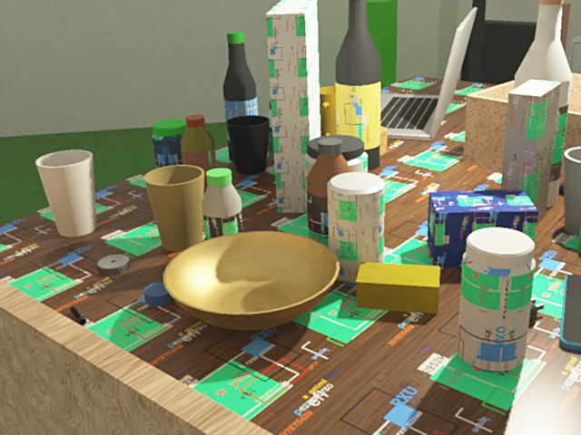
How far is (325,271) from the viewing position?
0.760 meters

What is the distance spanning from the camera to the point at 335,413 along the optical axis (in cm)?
58.4

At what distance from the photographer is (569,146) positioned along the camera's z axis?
1015 millimetres

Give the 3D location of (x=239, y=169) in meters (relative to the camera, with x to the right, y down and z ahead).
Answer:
(-0.090, -0.086, 1.169)

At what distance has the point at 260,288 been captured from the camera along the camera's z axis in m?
0.786

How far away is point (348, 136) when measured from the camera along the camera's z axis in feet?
3.088

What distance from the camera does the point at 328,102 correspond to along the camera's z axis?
124.8 cm

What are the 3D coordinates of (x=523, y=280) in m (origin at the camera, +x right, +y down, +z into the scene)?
(0.205, 0.055, 0.584)

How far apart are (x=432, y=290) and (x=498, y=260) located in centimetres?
14.7

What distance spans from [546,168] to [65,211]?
0.670 m

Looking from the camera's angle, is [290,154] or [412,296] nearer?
[412,296]

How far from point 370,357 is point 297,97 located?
41.6 cm

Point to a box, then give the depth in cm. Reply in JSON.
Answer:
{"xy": [530, 140], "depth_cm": 83.9}

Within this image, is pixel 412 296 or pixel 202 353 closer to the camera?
pixel 202 353

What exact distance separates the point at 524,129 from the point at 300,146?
0.305 m

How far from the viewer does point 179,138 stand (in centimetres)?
110.2

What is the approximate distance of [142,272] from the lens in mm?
847

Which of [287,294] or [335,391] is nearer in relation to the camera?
[335,391]

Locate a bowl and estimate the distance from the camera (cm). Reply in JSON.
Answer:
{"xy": [251, 278], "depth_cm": 80.4}
